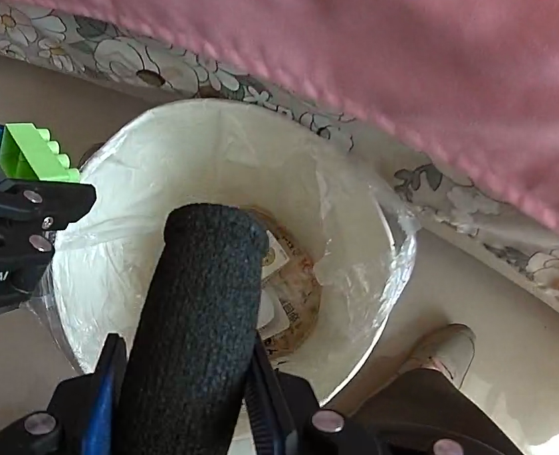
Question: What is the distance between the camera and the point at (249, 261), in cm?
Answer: 11.1 cm

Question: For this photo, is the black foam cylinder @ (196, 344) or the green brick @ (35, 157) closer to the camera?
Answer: The black foam cylinder

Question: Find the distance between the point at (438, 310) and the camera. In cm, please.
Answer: 54.9 cm

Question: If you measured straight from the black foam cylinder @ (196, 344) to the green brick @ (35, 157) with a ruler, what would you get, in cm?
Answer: 10.5 cm

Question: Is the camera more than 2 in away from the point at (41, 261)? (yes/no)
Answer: Yes

